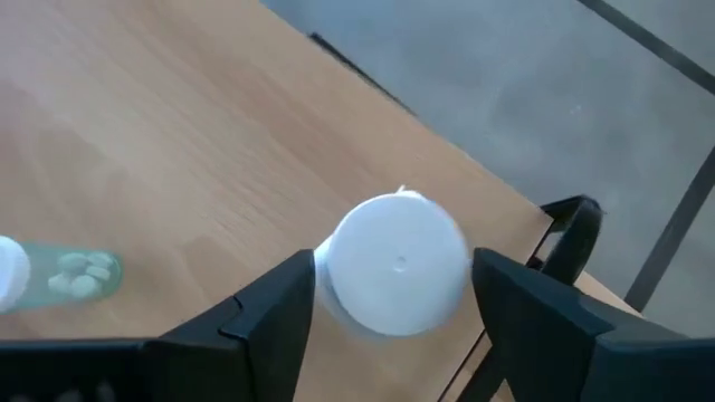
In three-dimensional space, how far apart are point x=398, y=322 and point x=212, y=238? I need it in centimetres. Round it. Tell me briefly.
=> Around 12 cm, point to point.
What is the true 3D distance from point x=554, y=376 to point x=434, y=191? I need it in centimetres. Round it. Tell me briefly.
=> ~13 cm
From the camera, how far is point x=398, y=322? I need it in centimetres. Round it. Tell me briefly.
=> 9 cm from the camera.
